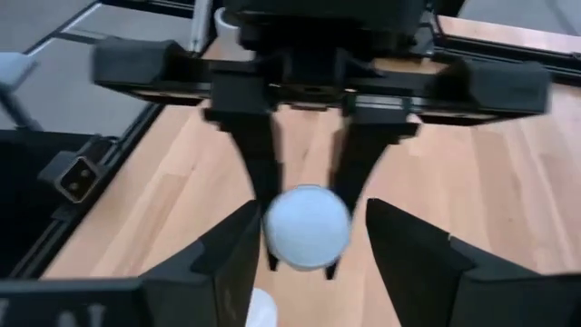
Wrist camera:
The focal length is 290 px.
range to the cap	0.093m.
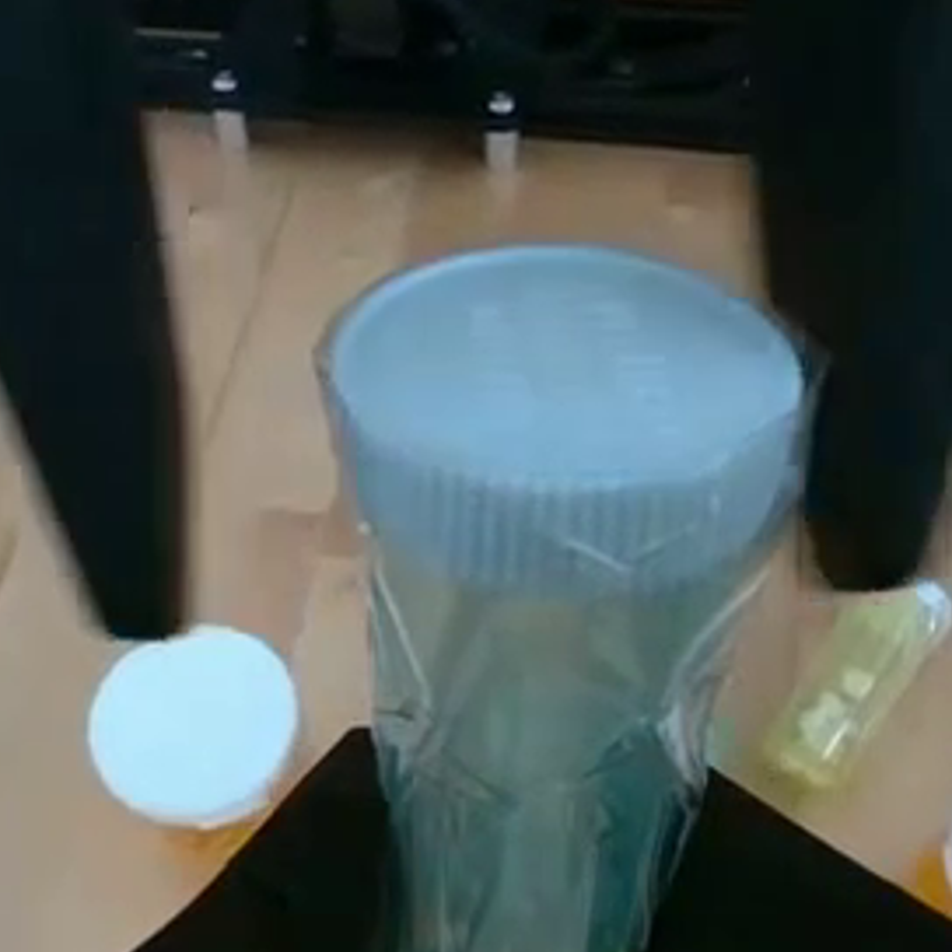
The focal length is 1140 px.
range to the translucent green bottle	0.069m.
